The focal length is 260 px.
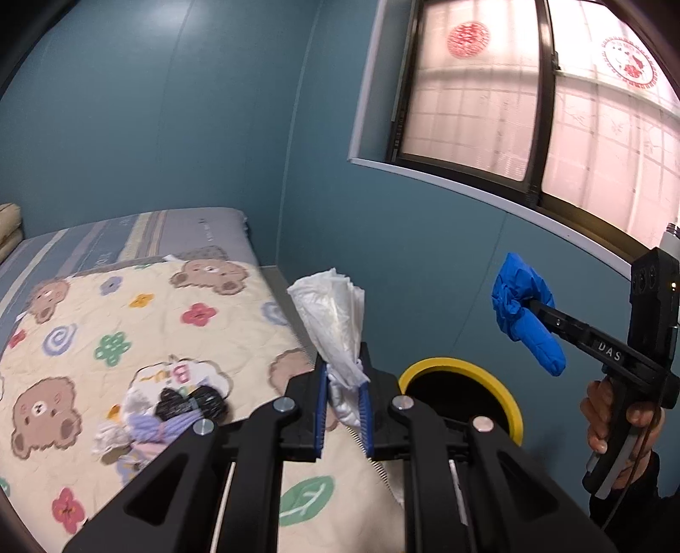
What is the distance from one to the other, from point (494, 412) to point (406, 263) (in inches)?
18.90

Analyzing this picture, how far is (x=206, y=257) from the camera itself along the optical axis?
2.436 feet

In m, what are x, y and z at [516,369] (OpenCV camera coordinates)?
(0.387, 0.176, 0.458)

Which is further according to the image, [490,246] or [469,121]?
[469,121]

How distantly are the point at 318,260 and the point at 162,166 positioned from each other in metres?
1.151

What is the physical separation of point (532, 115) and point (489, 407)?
30.19 inches

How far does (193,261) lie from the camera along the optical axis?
2.300ft

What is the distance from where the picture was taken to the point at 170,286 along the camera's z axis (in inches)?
22.83

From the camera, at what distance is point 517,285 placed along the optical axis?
0.589 ft

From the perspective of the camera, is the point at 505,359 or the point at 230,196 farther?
the point at 230,196

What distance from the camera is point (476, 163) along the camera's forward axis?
66.7 centimetres

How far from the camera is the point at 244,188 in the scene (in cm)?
153.6

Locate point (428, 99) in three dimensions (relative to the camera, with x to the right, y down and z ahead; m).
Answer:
(0.338, -0.720, 0.760)

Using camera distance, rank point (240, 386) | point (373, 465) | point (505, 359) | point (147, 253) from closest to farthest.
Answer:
point (373, 465), point (240, 386), point (505, 359), point (147, 253)

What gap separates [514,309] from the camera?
0.172m

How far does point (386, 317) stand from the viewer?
0.860 meters

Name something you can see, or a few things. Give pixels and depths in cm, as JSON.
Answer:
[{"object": "crumpled white plastic bag", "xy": [334, 315], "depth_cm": 9.7}, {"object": "bear-print quilt", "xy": [128, 323], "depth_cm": 44.6}]

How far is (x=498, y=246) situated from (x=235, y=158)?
154.2 centimetres
